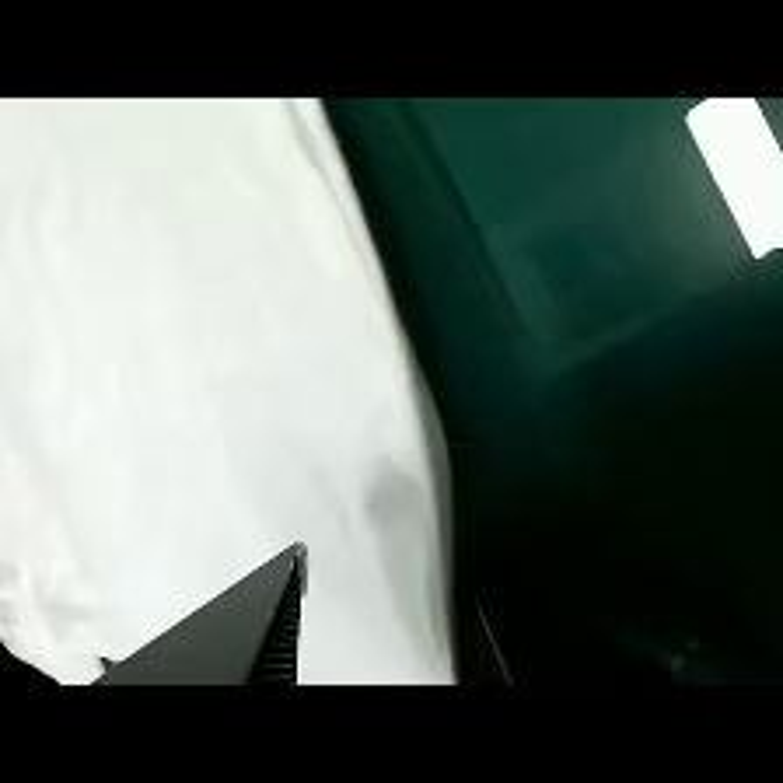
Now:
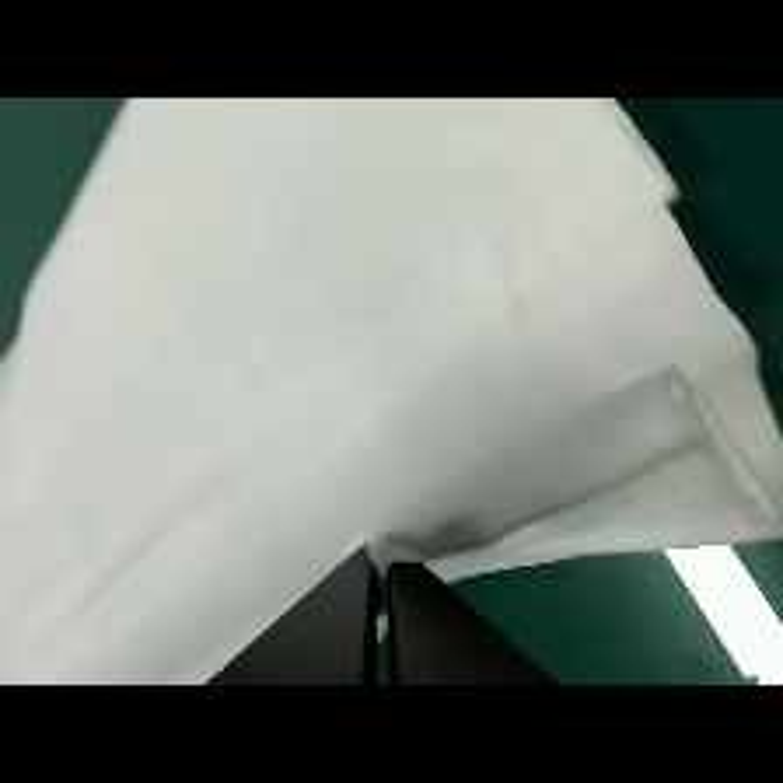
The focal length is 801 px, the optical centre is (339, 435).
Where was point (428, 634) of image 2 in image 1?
on the gripper
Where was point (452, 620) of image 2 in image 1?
on the gripper
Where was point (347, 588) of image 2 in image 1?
on the gripper
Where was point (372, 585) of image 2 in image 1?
on the gripper
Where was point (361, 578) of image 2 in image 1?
on the gripper
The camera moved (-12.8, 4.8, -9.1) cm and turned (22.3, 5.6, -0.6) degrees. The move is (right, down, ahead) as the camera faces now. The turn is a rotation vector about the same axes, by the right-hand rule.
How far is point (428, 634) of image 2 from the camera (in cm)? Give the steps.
In image 1: it moves with the camera, so can't triangulate
Depth ≈ 14.4 cm
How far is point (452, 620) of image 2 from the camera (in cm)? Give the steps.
In image 1: it moves with the camera, so can't triangulate
Depth ≈ 14.9 cm
